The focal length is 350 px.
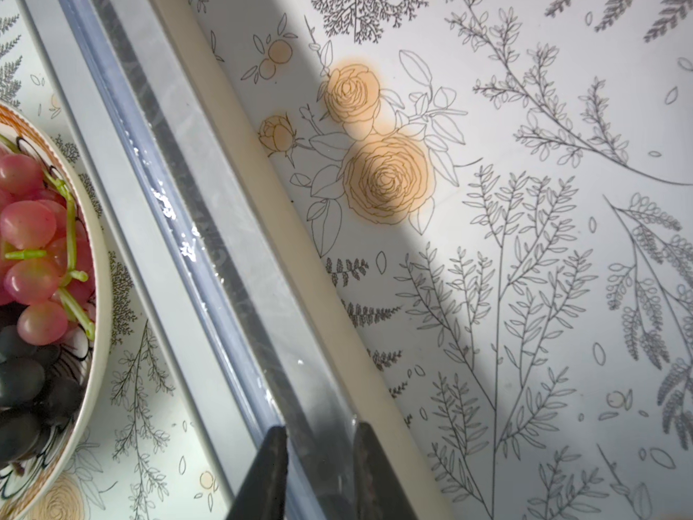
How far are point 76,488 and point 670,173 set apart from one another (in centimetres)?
31.4

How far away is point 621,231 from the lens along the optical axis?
15.2 cm

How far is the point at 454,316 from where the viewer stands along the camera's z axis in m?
0.16

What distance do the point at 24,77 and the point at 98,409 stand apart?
191mm

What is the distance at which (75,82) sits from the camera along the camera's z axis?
0.13m

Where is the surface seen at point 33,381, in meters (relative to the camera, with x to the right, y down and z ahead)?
(-0.133, 0.048, 0.140)

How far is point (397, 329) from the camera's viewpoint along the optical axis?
0.536ft

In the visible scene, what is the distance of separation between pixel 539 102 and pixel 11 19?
1.003 feet

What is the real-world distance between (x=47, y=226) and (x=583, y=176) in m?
0.23

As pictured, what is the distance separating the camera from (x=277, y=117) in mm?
173

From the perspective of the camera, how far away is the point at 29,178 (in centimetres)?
15.6

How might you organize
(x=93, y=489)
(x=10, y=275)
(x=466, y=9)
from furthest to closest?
(x=93, y=489) > (x=466, y=9) > (x=10, y=275)

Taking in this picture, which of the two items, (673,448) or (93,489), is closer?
(673,448)

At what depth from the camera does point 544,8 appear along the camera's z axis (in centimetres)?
15.6

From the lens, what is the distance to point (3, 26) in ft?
0.65

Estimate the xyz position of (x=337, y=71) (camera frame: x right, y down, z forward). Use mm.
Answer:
(-5, -86, 169)

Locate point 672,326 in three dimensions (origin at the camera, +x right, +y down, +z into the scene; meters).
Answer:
(0.125, 0.023, 0.149)

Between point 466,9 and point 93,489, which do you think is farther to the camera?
point 93,489

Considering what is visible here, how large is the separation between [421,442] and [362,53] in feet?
0.55

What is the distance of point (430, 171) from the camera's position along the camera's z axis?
16.2 centimetres

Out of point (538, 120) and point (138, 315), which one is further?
point (138, 315)

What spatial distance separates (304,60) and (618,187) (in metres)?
0.15

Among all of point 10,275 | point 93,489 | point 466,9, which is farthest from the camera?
point 93,489
